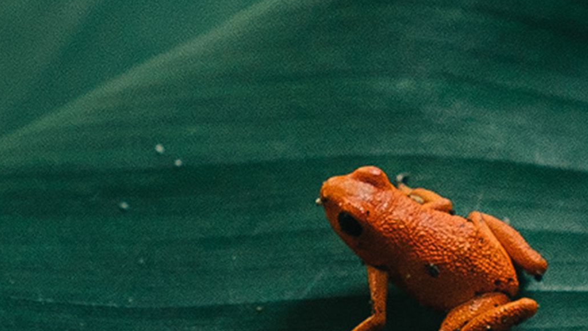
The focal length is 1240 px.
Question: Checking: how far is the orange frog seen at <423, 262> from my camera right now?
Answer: 4 in

